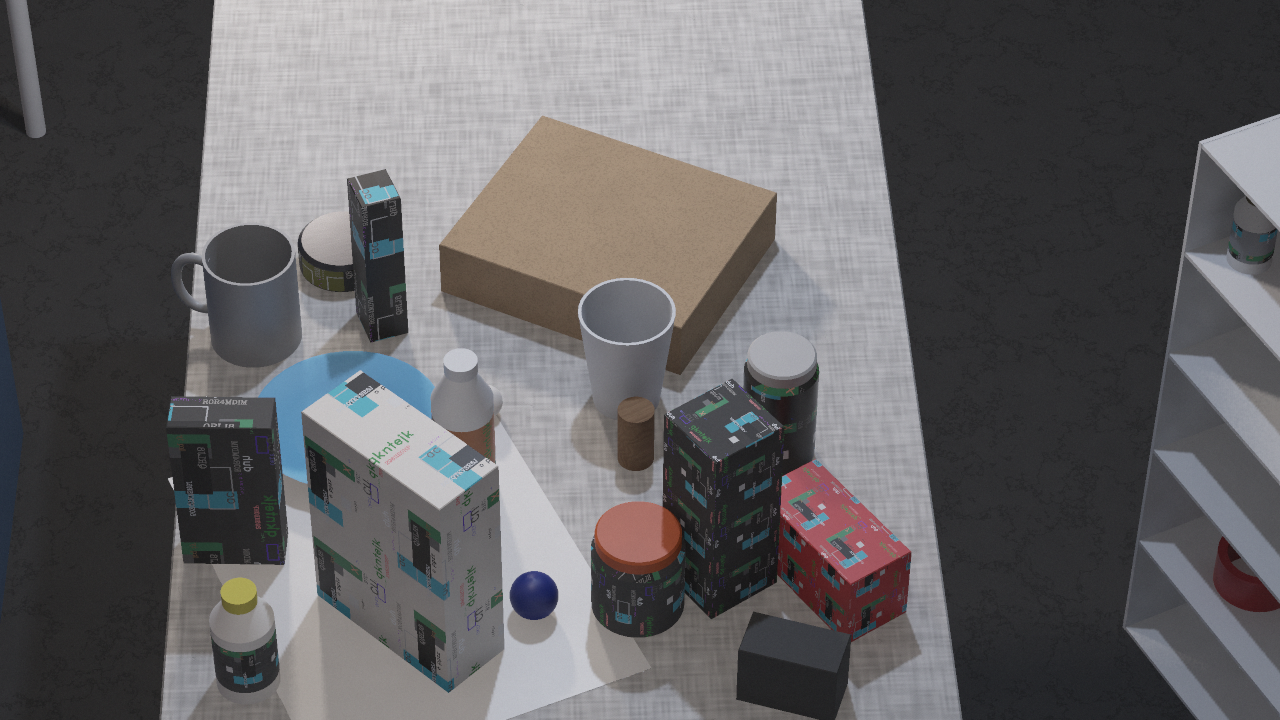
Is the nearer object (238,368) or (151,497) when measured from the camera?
(238,368)

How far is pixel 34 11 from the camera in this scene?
16.620ft

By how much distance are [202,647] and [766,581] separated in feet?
1.623

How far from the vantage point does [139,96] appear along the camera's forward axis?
4929 mm

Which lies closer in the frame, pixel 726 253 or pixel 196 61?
pixel 726 253

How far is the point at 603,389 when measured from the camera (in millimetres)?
3156

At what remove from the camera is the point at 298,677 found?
2.958 metres

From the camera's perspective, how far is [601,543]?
294.0 centimetres

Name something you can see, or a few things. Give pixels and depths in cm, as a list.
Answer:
- jar (786,390): 305.3 cm

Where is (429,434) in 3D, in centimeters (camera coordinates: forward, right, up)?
(284.6, -17.4, -6.2)

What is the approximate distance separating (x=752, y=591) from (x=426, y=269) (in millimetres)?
519

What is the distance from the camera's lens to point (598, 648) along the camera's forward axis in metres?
2.984

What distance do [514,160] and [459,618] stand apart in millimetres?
611

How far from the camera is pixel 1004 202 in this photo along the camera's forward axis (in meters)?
4.778

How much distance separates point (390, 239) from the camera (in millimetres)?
3173

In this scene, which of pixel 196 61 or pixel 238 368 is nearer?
pixel 238 368

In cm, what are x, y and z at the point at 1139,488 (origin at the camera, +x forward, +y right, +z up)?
(438.9, 63.6, -16.4)

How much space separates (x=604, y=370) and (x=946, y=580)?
124.4 cm
